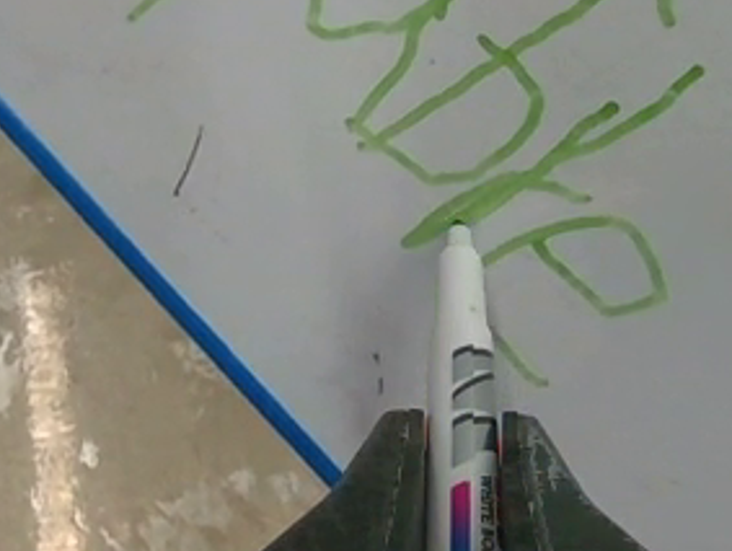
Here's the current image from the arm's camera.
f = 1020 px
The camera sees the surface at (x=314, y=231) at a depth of twenty centimetres.
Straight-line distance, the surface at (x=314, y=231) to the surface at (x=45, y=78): six centimetres.
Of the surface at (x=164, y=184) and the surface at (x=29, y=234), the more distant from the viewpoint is the surface at (x=29, y=234).
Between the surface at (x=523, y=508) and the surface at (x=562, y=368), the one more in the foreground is the surface at (x=523, y=508).
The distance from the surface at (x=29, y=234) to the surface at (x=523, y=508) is thirty centimetres.
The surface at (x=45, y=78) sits twenty centimetres from the camera.
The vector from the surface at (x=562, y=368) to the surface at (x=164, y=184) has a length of eight centimetres.
